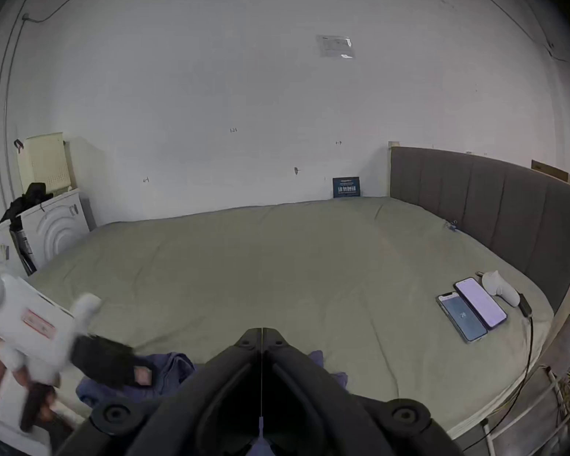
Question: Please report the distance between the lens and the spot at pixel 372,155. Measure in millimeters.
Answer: 1201 millimeters.

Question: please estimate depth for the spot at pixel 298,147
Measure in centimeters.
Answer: 116.2 centimeters.

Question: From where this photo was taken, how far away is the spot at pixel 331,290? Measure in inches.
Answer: 17.7 inches.

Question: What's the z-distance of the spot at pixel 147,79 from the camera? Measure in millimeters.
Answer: 900 millimeters.

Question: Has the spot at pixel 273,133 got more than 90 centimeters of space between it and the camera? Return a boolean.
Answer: True

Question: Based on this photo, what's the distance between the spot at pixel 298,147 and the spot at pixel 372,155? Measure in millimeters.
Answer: 469 millimeters.

